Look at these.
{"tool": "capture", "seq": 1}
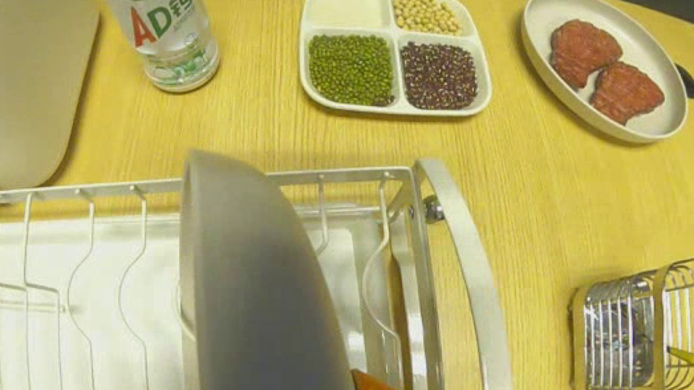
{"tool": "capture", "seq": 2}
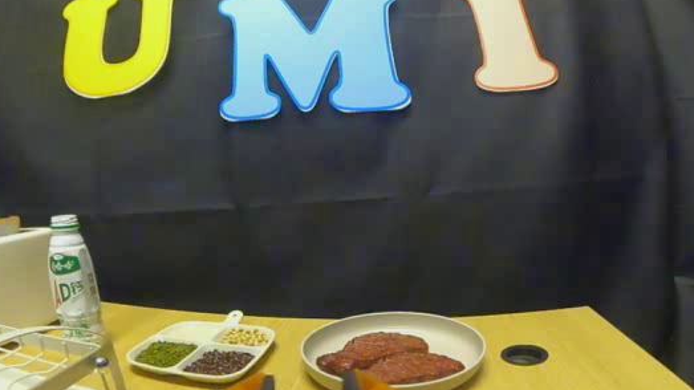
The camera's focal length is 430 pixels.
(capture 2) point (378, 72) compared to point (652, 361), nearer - point (652, 361)
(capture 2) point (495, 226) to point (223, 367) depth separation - 32.2 cm
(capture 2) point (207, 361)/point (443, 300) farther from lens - point (443, 300)
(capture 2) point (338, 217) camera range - 76.9 cm
